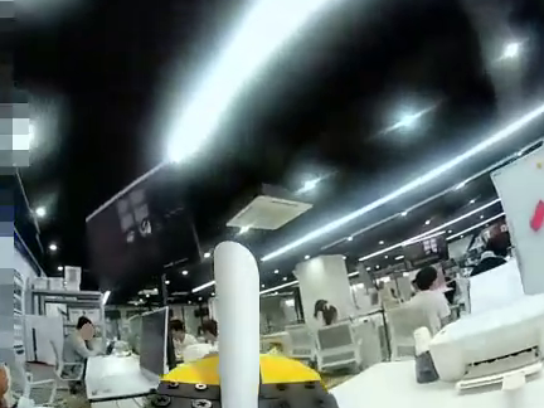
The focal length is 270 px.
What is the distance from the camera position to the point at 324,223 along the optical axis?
4.49m

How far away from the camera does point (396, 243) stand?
207.31 inches

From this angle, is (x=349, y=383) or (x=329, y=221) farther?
(x=329, y=221)

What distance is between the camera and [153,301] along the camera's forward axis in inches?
178.32

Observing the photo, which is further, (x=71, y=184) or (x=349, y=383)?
(x=71, y=184)

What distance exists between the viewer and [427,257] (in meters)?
2.59

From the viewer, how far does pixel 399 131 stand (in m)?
2.83

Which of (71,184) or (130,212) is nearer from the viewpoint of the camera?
(130,212)

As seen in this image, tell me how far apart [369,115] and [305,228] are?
2.50 m

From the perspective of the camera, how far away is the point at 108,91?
68.51 inches

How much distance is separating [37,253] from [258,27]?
488.1 cm

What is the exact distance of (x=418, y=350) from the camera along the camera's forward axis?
63.7 cm

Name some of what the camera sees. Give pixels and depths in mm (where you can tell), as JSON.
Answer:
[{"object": "held sheet", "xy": [237, 372], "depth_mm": 65}, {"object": "white printer", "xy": [498, 336]}, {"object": "dark cup", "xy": [426, 367], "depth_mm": 593}]

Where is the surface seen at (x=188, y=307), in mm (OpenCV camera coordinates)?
(-1596, 1991, 4647)

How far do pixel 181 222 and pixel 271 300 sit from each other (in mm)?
4471

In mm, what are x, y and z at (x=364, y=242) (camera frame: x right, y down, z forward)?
(2049, 795, 5557)

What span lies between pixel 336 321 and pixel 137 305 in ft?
12.14

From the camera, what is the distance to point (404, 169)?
3.50 metres
